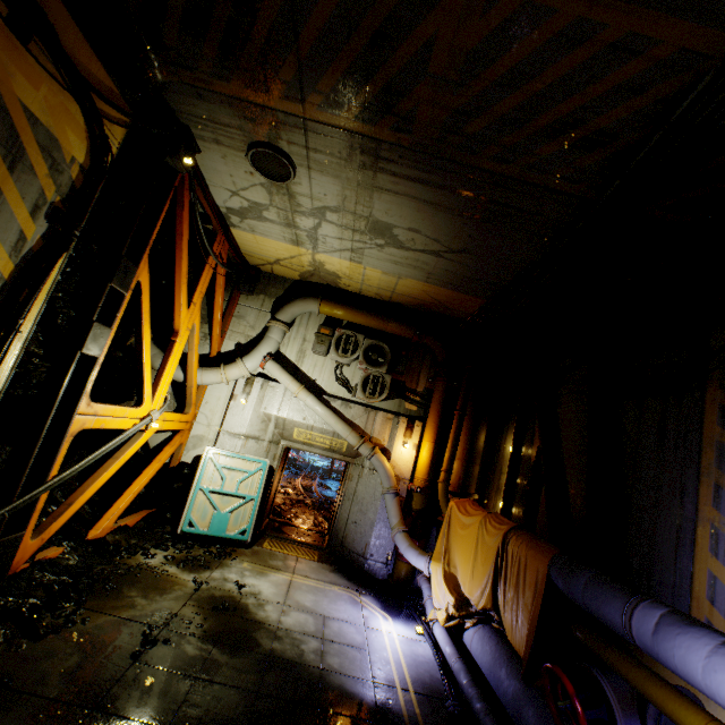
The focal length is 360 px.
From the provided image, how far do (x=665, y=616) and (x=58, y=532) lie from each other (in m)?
8.28

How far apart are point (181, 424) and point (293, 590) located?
472 centimetres

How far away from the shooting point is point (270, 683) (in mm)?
4520

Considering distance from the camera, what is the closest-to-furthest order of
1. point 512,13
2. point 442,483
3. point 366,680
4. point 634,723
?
1. point 512,13
2. point 634,723
3. point 366,680
4. point 442,483

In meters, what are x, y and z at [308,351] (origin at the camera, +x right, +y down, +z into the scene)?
(-1.55, -0.31, 10.45)

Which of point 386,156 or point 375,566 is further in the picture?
point 375,566

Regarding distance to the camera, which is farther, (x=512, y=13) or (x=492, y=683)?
(x=492, y=683)

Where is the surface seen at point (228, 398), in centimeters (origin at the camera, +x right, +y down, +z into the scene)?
(-371, 99, 1003)

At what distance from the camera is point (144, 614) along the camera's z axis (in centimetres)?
520

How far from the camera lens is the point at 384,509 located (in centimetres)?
938

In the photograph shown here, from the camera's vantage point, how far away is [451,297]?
30.1 ft

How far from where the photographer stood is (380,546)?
9.20m

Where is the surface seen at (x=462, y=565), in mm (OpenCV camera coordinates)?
(1946, 3946, 7035)

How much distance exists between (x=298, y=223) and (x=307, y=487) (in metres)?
14.0

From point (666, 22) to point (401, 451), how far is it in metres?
8.60

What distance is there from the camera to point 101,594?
539 cm

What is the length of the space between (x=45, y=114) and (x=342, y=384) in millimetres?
7823

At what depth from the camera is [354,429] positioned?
376 inches

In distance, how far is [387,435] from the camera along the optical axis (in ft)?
32.4

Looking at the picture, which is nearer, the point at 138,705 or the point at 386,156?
the point at 138,705

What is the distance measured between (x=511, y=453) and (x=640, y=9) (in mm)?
7696

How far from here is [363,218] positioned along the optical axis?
6.89 m

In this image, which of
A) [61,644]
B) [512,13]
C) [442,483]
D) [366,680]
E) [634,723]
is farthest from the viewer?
[442,483]
